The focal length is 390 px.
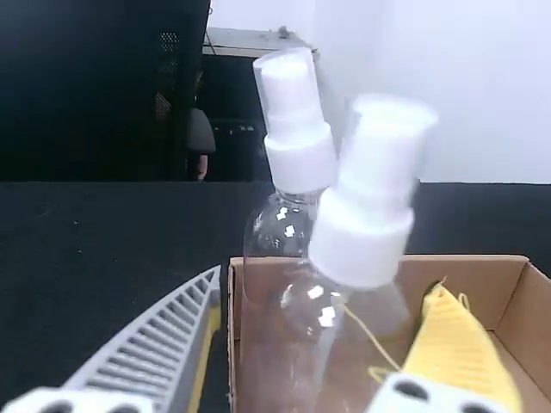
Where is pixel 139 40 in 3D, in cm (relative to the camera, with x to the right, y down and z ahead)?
(-15.3, -19.7, 48.0)

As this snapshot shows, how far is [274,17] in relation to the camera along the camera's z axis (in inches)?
70.48

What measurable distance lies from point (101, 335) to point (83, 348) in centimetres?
1.0

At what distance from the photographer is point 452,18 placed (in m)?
1.05

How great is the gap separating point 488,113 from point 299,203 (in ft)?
3.23

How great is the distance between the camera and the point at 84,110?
503 mm

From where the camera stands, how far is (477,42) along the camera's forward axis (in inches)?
38.08

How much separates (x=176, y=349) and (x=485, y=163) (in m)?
1.04

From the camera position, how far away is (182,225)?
1.000 feet

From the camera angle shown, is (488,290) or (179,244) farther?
(179,244)

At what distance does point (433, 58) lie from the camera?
3.743ft

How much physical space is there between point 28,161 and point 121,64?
180 millimetres

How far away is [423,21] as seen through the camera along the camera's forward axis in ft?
3.89

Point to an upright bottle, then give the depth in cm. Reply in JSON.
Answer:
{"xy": [293, 145], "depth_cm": 12.2}

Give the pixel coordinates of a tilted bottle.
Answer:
(367, 215)

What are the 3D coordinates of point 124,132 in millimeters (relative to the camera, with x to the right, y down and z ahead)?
(-195, -96, 543)

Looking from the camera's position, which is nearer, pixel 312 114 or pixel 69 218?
pixel 312 114

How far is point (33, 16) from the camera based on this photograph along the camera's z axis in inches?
16.21

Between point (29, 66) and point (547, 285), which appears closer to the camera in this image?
point (547, 285)
